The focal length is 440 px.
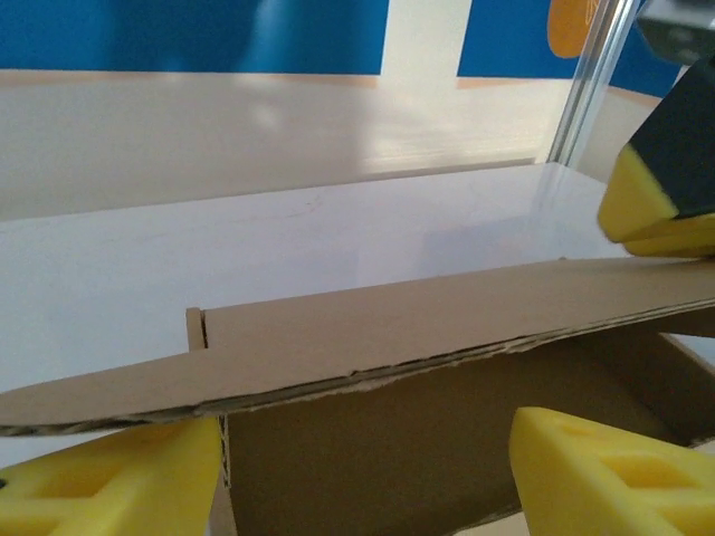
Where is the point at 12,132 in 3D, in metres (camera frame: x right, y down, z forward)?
(-0.320, -0.125, 0.403)

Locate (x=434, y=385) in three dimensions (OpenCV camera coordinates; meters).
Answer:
(0.050, 0.078, 0.290)

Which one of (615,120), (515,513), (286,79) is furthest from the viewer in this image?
(615,120)

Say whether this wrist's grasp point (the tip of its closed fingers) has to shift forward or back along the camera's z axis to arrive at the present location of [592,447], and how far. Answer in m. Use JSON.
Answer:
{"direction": "back", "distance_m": 0.022}

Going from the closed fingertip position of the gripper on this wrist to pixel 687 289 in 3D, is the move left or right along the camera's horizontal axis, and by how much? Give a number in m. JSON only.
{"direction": "right", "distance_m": 0.093}

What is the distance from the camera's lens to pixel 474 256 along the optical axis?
0.44 m

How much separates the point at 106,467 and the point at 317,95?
1.688 ft

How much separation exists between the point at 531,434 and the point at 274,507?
0.562 ft

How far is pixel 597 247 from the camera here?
19.19 inches

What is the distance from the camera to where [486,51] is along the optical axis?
0.61m

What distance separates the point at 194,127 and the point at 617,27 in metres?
0.65

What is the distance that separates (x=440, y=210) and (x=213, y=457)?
47.4 cm

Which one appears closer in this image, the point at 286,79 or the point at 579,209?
the point at 286,79

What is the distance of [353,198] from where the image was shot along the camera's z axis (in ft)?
1.76

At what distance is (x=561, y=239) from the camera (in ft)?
1.63

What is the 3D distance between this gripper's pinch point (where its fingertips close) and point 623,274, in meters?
0.13

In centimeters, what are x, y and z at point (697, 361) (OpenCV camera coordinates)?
(20.2, 5.6, 25.9)

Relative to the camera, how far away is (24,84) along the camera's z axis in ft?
1.28

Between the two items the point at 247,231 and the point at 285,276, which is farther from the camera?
the point at 247,231

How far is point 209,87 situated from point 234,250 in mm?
190

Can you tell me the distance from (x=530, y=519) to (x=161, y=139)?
1.609 ft

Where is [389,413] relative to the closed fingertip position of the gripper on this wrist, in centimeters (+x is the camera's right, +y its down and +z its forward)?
(1.7, 5.4, 17.3)

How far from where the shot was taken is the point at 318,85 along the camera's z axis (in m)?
0.52

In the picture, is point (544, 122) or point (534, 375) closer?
point (534, 375)

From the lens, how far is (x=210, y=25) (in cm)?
43.6

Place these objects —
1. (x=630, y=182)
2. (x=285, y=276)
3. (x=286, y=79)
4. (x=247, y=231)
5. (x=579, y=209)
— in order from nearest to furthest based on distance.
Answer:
(x=630, y=182), (x=285, y=276), (x=247, y=231), (x=286, y=79), (x=579, y=209)

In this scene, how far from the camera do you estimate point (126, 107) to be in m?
0.44
